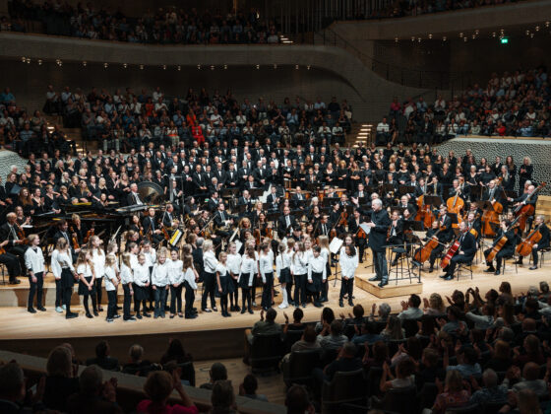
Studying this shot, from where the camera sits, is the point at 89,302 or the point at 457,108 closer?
the point at 89,302

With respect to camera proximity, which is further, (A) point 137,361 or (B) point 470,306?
(B) point 470,306

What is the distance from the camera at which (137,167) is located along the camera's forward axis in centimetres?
1768

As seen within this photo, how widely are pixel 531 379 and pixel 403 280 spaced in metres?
7.75

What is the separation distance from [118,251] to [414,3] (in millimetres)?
18367

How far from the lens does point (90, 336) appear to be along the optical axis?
10.8m

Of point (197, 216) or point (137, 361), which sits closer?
point (137, 361)

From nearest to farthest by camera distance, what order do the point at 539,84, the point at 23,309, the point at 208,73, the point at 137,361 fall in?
the point at 137,361 → the point at 23,309 → the point at 539,84 → the point at 208,73

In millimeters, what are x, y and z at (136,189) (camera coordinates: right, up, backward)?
(-3356, 415, -15793)

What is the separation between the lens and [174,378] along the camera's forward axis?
5.21 metres

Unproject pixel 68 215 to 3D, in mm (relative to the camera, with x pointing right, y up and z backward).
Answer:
(-4647, -188, -14691)

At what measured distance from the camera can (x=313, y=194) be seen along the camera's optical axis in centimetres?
1777

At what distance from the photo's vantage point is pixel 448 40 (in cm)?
2884

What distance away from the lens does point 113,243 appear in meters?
11.9

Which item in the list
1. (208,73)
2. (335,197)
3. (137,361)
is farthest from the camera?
(208,73)

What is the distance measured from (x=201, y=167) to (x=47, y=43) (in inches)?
366

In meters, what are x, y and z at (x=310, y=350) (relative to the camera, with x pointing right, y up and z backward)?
(0.42, -1.73, -7.93)

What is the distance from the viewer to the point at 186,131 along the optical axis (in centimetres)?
2248

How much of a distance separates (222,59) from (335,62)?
15.7 ft

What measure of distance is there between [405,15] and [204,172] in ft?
42.6

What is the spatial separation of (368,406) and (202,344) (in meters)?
4.49

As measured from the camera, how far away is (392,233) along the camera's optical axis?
44.5 feet

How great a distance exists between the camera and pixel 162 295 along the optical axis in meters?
11.9
